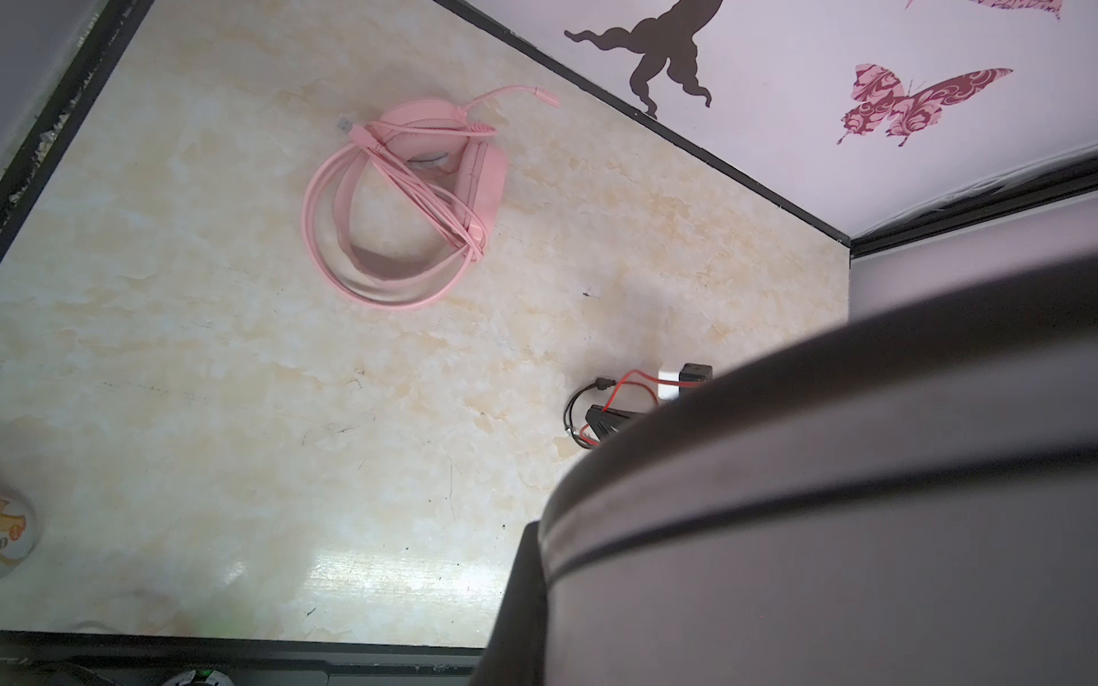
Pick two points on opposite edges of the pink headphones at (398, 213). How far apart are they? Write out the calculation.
Physical size ≈ 22.2 cm
Endpoints: (355, 301), (454, 104)
Apparent size = √((454 - 355)² + (301 - 104)²) = 220 px
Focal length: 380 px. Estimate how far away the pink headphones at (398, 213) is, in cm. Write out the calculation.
Distance = focal length · physical size / apparent size = 380 · 22.2 / 220 = 38.3 cm
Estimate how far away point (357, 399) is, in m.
0.412
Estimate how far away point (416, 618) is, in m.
0.405
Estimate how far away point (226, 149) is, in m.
0.395
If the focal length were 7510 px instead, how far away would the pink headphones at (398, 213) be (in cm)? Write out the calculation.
Distance = focal length · physical size / apparent size = 7510 · 22.2 / 220 = 757.8 cm
